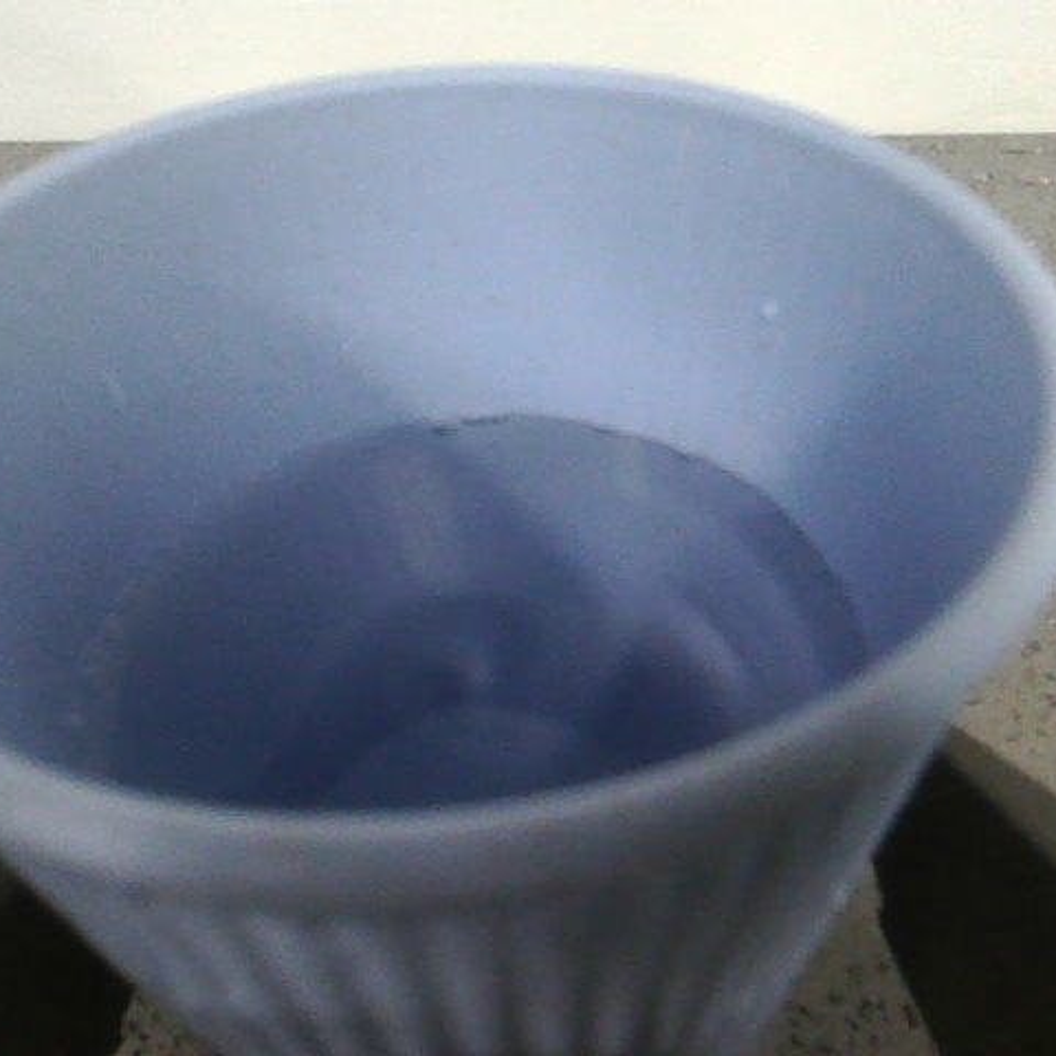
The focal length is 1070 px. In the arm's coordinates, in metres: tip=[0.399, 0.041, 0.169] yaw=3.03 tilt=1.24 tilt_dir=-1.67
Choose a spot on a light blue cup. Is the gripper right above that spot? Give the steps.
Light blue cup: at (720, 276)
Spot straight below the gripper: (546, 827)
Error right in the picture ~ 0.023 m
Error up in the picture ~ 0.030 m
Picture right, in the arm's axes = (cos(yaw), sin(yaw)) = (cos(3.03), sin(3.03)) = (-0.994, 0.111)
Picture up, in the arm's axes = (-sin(yaw), cos(yaw)) = (-0.111, -0.994)
Move = error right * picture right + error up * picture up = 0.023 * (-0.994, 0.111) + 0.030 * (-0.111, -0.994) = (-0.026, -0.027) m
Goal = tip + move = (0.399, 0.041) + (-0.026, -0.027) = (0.373, 0.014) m
Length of the move = sqrt((-0.026)**2 + (-0.027)**2) = 0.037 m
Lined up (within 0.02 m)? 0.037 >= 0.02, so no
